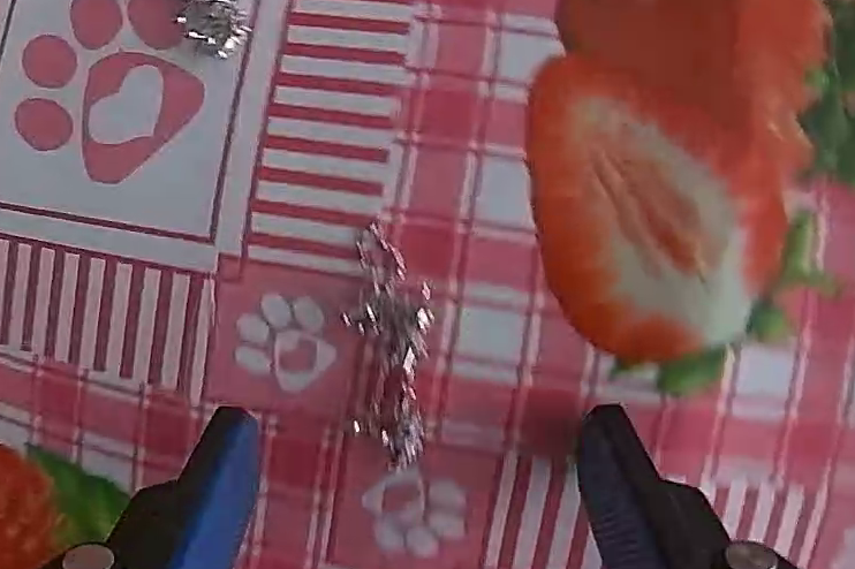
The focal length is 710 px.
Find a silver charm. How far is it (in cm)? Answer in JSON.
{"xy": [392, 315], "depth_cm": 12.4}
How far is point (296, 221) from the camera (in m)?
0.127
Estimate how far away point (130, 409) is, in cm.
13.0
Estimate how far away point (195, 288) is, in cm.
12.9
